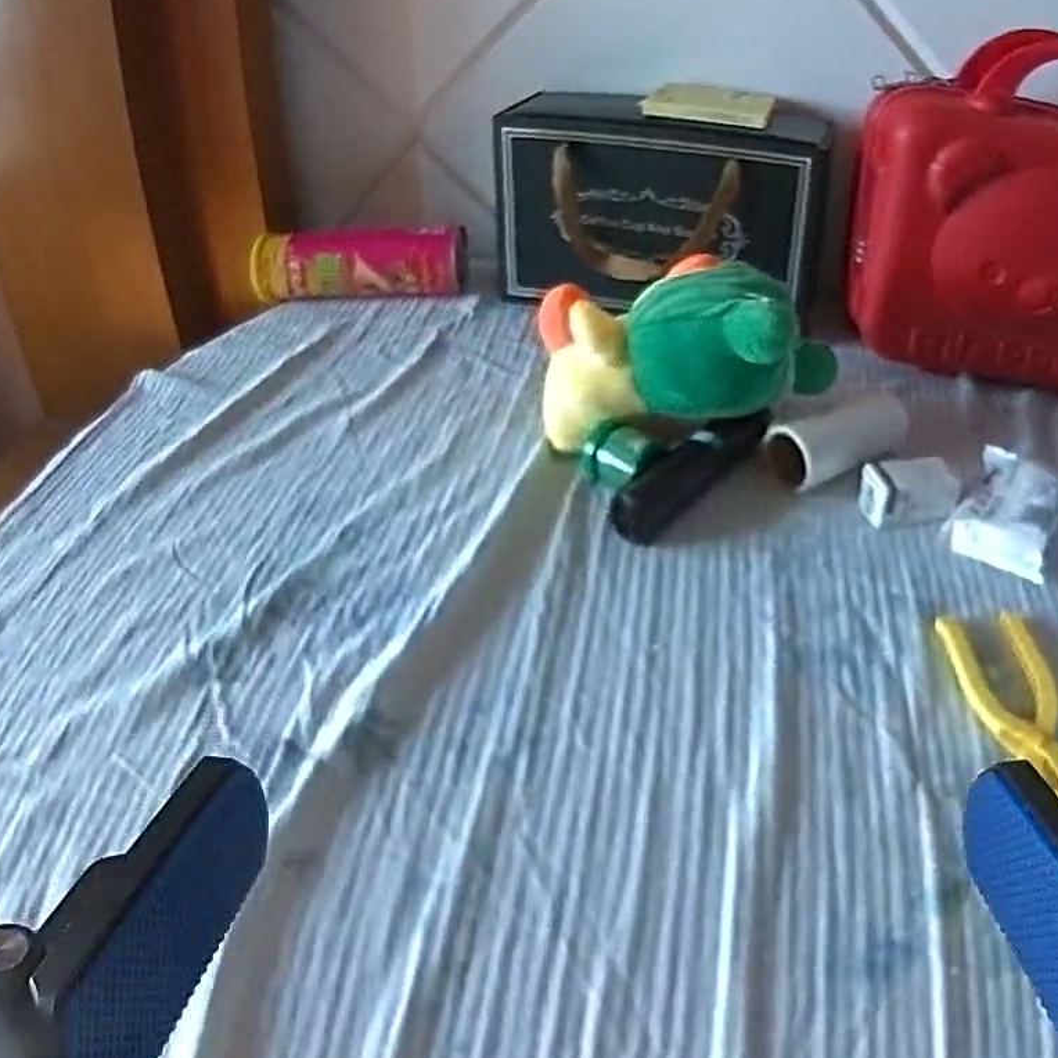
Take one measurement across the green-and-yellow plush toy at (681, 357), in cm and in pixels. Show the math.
True size ~ 9.2 cm
Edge pixels: (664, 279), (695, 422)
Apparent size = sqrt((695 - 664)**2 + (422 - 279)**2) = 146 px
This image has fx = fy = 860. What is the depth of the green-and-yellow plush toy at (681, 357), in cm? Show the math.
Distance = focal length * true size / apparent size = 860 * 9.2 / 146 = 54.2 cm
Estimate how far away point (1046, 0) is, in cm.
58.3
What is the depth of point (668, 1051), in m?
0.293
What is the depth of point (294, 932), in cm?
32.6
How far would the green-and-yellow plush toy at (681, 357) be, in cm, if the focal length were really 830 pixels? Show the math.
Distance = focal length * true size / apparent size = 830 * 9.2 / 146 = 52.3 cm
